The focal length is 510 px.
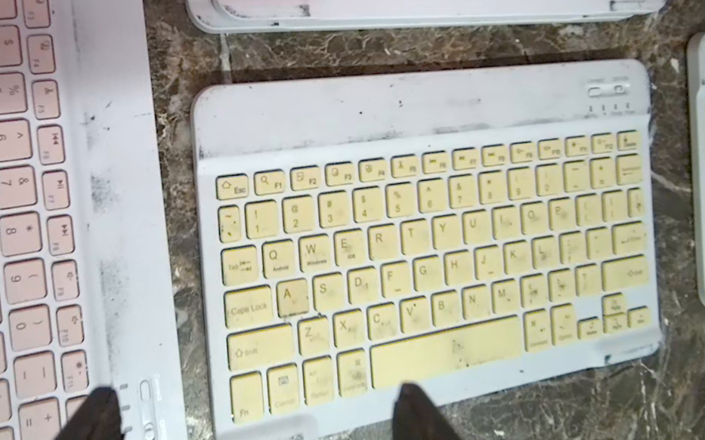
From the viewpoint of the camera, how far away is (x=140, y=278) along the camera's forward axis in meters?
0.202

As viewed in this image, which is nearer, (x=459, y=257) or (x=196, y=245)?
(x=196, y=245)

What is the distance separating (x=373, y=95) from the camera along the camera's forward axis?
0.236m

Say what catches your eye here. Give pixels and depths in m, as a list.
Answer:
- yellow keypad [425,248]: 0.262 m

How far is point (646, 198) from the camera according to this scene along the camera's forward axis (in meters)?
0.318

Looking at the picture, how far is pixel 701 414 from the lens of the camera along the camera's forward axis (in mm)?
359

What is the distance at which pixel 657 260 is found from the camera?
334mm

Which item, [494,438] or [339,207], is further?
[494,438]

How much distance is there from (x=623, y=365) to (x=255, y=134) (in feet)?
0.793

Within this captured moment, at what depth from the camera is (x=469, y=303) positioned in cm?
27.7

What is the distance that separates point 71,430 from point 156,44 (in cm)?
15.4

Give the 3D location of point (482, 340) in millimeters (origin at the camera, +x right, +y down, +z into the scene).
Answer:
(60, 52, 283)

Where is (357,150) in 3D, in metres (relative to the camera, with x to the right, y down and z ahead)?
(0.001, -0.031, 0.240)

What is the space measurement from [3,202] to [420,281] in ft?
0.613

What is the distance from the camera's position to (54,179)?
0.179 metres

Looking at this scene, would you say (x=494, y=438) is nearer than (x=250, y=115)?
No

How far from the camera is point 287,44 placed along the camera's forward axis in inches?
8.60

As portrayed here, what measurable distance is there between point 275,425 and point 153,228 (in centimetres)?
9.9
